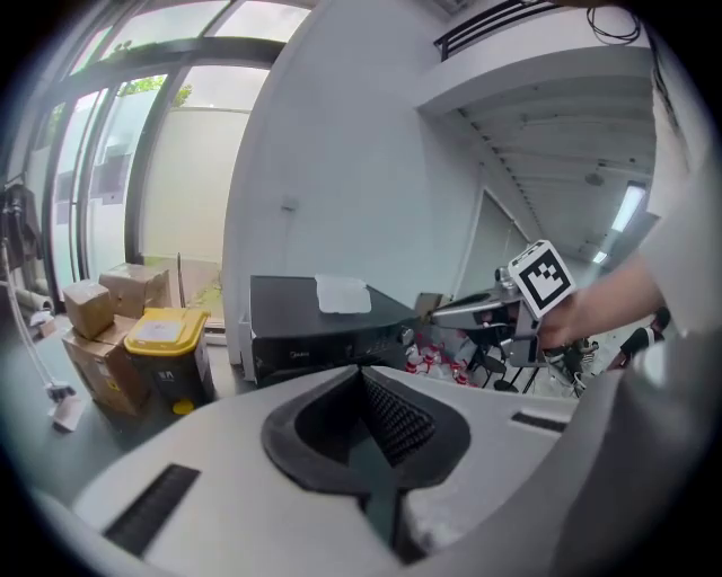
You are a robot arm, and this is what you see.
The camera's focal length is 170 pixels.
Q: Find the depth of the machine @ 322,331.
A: 16.3 inches
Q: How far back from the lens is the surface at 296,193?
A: 38.7 inches
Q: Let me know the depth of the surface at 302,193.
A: 39.4 inches
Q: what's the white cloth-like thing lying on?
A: on top of the black appliance
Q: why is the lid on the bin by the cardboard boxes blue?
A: The lid on that bin is yellow, not blue.
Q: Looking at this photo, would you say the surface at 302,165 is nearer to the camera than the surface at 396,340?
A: no
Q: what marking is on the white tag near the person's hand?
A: It has a black-and-white square fiducial pattern, like an ArUco marker.
